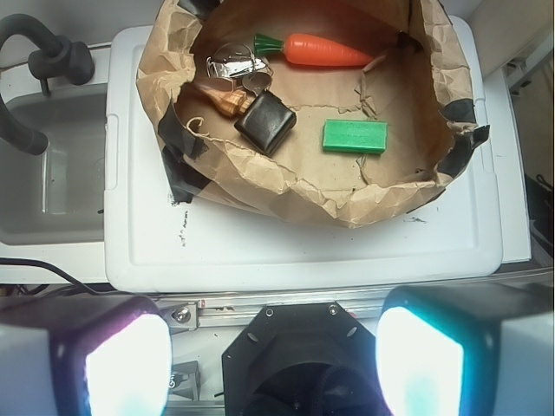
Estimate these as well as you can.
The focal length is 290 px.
Which is closer to where the photo was taken from, pixel <390, 207> or the sink at <48, 165>?
pixel <390, 207>
in the picture how much farther away pixel <37, 224> is than pixel <375, 202>
In centimeters, please. Leave out the unit.
10.9
what depth is pixel <234, 262> at
In centimeters, please. Leave out the unit.
27.7
I'd like the distance from the camera to pixel <30, 221>. In centimeters, please. Leave out the unit.
30.1
Give me the depth of pixel <21, 187>. In centimeters, please. Leave out the unit.
30.3
Let me know the depth of pixel <471, 245>. In centimeters, please. Leave out the unit.
27.9
